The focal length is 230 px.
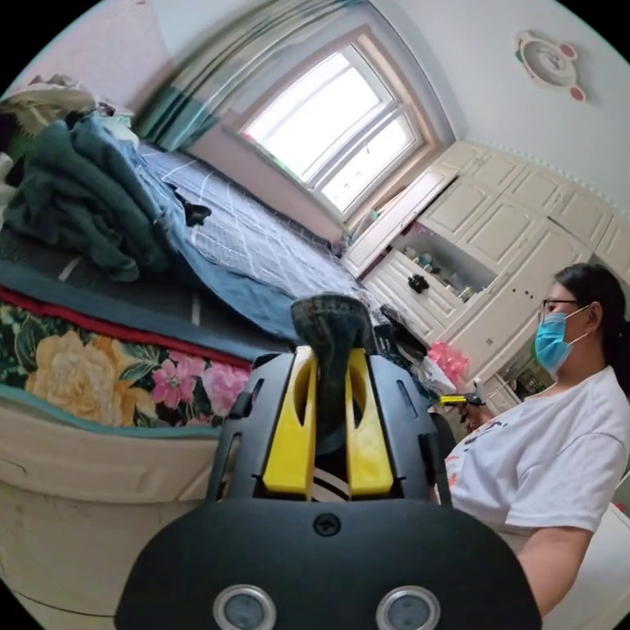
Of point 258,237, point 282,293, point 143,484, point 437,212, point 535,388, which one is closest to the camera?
point 143,484

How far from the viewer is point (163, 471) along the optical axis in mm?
350

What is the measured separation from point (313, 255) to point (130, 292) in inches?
81.14

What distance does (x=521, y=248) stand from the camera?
1613mm

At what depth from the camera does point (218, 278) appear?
53.0 cm

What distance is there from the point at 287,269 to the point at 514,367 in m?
2.204

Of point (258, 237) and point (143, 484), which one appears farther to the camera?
point (258, 237)

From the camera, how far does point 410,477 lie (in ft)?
0.177

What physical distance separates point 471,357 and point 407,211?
6.288 feet

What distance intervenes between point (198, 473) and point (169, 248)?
0.487 meters

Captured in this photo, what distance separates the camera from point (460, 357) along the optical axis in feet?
5.414

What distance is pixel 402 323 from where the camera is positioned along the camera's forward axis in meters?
1.282

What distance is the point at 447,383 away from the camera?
1360mm

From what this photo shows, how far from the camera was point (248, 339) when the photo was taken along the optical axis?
41.6 centimetres

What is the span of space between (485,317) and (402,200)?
6.163 ft

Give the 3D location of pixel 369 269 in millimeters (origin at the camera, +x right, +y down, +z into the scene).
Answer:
(655, -562, 2760)

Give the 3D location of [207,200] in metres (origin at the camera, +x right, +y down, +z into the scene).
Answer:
(-0.571, -0.621, 1.090)

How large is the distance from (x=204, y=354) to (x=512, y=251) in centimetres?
253.9

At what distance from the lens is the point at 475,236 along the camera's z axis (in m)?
1.973

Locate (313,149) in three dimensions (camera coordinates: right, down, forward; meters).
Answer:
(-0.054, -2.153, 2.598)

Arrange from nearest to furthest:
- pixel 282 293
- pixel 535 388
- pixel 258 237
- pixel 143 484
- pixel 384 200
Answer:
pixel 143 484 → pixel 282 293 → pixel 258 237 → pixel 535 388 → pixel 384 200

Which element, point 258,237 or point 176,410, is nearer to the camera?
point 176,410

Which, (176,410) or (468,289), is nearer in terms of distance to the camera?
(176,410)
